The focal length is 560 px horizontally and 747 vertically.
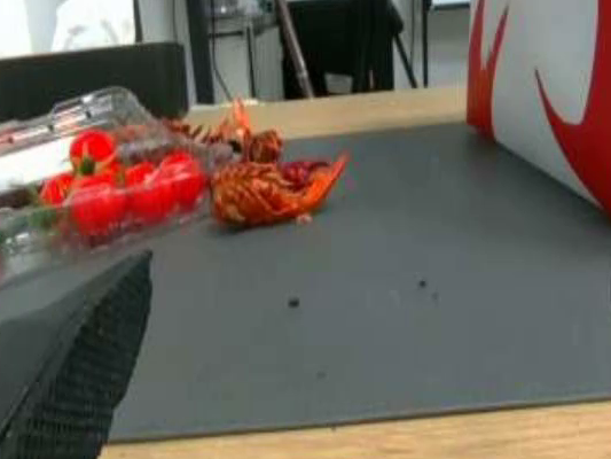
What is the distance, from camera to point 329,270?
0.29m

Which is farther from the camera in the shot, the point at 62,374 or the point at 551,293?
the point at 551,293

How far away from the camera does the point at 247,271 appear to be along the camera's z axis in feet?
0.99

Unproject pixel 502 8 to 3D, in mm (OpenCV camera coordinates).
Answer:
(141, -118, 391)

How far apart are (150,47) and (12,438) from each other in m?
0.68

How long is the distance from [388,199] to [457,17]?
2.50 m

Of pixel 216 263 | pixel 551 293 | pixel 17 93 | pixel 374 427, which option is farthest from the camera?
pixel 17 93

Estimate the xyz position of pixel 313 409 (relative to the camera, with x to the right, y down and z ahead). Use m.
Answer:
(0.003, 0.047, 0.194)

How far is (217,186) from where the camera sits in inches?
13.58

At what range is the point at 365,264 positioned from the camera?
0.948ft

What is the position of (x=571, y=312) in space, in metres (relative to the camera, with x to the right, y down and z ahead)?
(0.111, 0.026, 0.225)

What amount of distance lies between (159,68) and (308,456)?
605 mm

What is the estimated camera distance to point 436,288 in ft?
0.84

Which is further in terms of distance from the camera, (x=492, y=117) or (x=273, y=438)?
(x=492, y=117)

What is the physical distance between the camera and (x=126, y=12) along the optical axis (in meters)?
0.74

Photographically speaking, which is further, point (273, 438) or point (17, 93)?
point (17, 93)

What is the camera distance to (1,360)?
87mm

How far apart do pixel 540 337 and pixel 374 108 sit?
486mm

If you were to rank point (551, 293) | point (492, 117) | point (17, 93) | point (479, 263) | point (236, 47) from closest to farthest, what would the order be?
point (551, 293)
point (479, 263)
point (492, 117)
point (17, 93)
point (236, 47)

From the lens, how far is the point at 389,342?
224 millimetres

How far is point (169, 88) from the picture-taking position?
0.73m

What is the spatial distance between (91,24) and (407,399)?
0.69 metres

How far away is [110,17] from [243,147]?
394 millimetres
